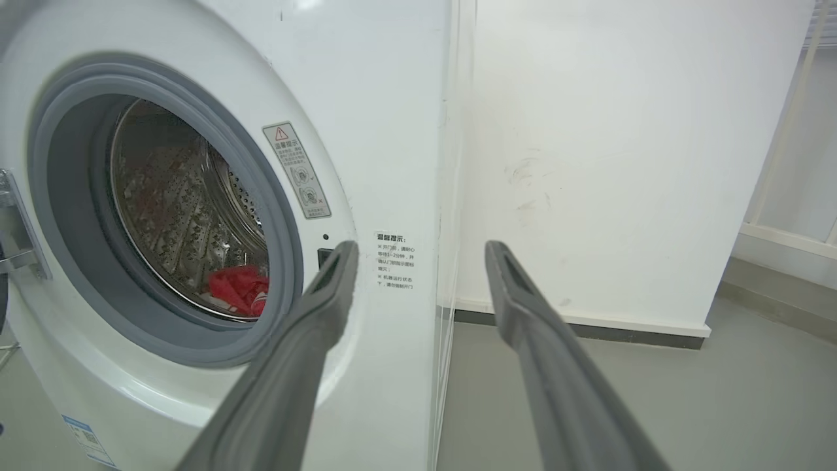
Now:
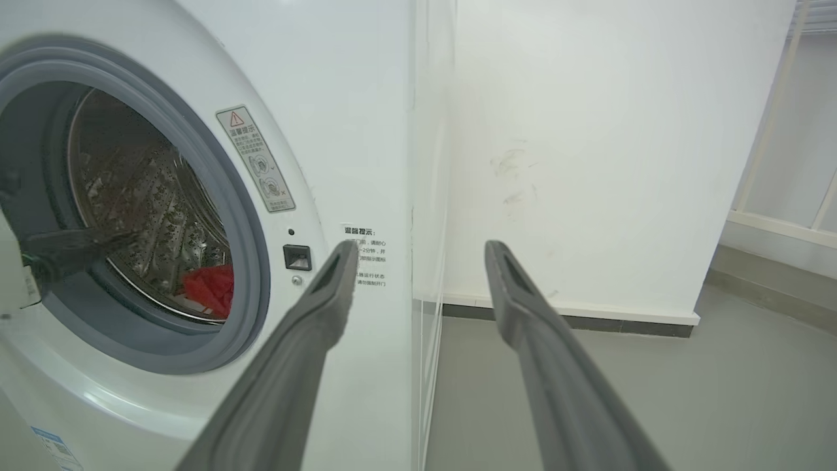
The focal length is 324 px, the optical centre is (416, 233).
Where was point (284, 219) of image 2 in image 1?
[320, 225]
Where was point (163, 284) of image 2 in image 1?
[189, 282]
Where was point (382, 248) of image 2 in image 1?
[411, 254]
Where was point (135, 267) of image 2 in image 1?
[164, 265]
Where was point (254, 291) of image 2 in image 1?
[287, 291]
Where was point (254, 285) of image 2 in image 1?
[287, 285]
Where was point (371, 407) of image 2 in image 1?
[393, 403]
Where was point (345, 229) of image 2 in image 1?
[378, 235]
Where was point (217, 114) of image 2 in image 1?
[263, 128]
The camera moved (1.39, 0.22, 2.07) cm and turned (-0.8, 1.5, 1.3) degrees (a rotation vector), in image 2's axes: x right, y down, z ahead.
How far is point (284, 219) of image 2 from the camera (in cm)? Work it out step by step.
In image 1: (320, 225)
Lens distortion: small
Corrected for the turn = (320, 225) rotated by (0.8, -1.5, -1.3) degrees = (310, 223)
Parallax in x = 310 − 284 = 26 px
Pixels from centre = 310 − 416 = -106 px
Depth = (focal length × move right − pixels from centre × move ahead) / parallax = (324 × 1.39 − (-106) × 2.07) / 26 = (450.36 − (-219.42)) / 26 = 669.78 / 26 = 25.8 cm
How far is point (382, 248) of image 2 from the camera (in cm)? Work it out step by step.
In image 1: (411, 254)
Lens distortion: small
Corrected for the turn = (411, 254) rotated by (0.8, -1.5, -1.3) degrees = (403, 250)
Parallax in x = 403 − 382 = 21 px
Pixels from centre = 403 − 416 = -13 px
Depth = (focal length × move right − pixels from centre × move ahead) / parallax = (324 × 1.39 − (-13) × 2.07) / 21 = (450.36 − (-26.91)) / 21 = 477.27 / 21 = 22.7 cm
